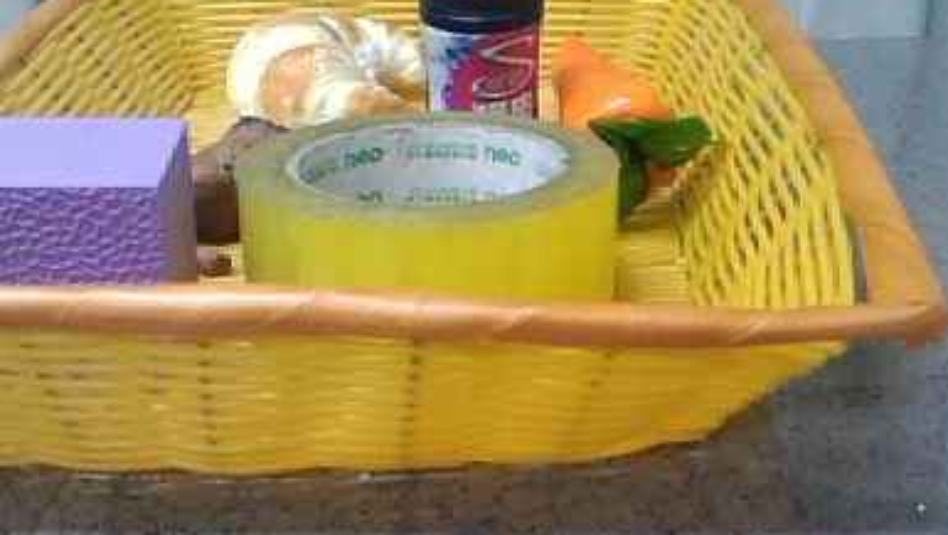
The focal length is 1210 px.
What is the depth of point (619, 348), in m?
0.254
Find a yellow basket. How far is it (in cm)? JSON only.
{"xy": [572, 395], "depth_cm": 27.7}
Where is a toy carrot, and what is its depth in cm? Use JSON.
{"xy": [606, 99], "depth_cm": 45.7}
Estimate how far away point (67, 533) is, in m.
0.291
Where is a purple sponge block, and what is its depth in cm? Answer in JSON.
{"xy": [30, 198], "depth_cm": 30.9}
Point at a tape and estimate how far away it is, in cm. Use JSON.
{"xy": [365, 230], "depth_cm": 30.5}
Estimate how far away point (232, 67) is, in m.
0.518
